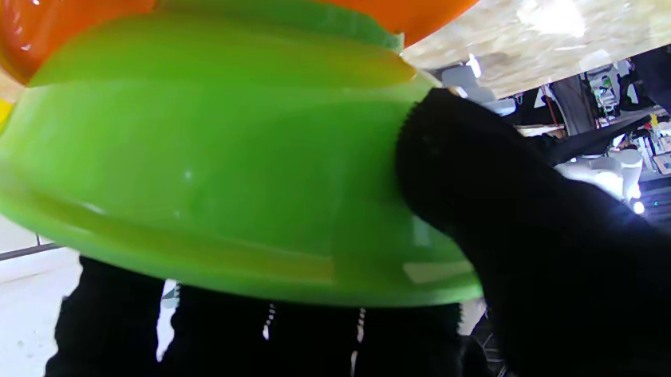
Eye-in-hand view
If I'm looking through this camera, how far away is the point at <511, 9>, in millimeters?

369 mm

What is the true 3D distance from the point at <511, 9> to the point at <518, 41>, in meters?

0.105 m

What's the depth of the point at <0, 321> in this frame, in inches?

18.8 in

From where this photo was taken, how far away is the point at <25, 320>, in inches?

19.7 in

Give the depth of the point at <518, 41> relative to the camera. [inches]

18.3 in

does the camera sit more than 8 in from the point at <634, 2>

yes

